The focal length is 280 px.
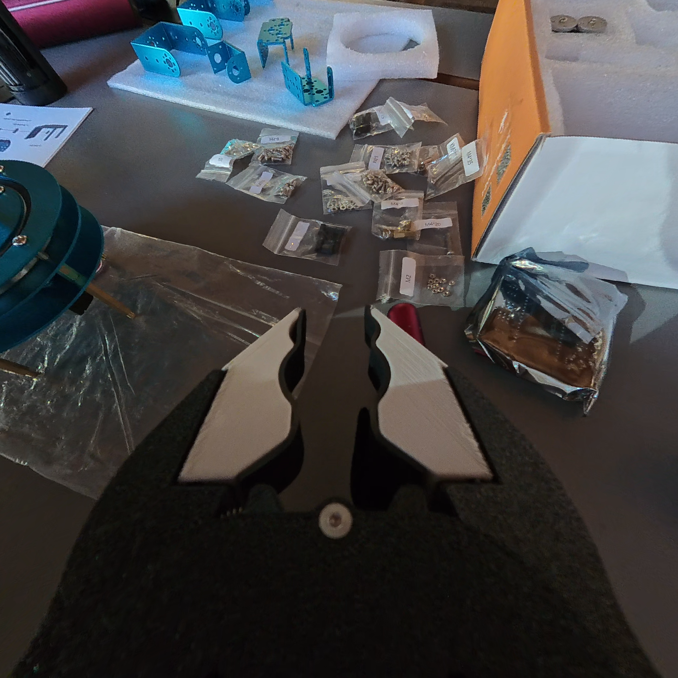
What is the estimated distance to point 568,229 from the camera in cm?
16.6

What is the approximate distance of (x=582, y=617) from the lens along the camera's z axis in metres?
0.044

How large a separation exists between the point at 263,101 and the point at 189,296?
249 mm

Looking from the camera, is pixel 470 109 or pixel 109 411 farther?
pixel 470 109

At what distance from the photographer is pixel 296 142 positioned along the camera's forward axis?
0.282 metres

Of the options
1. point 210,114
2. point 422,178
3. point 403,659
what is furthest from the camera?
point 210,114

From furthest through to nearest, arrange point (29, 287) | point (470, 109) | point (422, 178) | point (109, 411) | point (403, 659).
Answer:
point (470, 109) → point (422, 178) → point (109, 411) → point (29, 287) → point (403, 659)

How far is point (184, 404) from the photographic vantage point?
8.0cm

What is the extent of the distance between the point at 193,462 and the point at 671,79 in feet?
1.056

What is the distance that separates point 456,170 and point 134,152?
0.316 meters

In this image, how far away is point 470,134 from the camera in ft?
0.891

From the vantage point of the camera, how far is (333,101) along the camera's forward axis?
29.9 cm

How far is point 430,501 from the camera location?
66 millimetres

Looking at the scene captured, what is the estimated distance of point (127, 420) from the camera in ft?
0.576

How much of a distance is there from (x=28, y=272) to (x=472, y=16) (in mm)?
552

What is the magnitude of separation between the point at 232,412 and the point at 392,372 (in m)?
0.049

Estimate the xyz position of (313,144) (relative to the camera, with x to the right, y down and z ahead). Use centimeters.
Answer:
(-2.5, -19.0, 27.8)

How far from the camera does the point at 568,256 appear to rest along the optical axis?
0.165 m

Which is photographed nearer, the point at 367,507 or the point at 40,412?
the point at 367,507

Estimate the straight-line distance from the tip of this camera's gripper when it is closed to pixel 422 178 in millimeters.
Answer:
174

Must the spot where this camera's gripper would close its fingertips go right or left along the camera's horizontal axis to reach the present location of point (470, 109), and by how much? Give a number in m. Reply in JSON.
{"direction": "right", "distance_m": 0.133}

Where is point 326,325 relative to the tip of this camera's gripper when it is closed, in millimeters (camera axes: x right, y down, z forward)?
(-8, 6, 42)

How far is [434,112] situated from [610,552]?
36.6cm

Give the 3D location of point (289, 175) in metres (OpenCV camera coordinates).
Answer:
(-0.045, -0.149, 0.259)

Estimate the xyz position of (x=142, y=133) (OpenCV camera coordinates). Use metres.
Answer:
(-0.210, -0.220, 0.304)

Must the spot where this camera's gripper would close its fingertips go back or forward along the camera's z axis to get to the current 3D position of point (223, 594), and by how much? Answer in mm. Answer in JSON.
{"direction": "back", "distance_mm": 109}

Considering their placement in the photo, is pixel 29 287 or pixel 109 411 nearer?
pixel 29 287
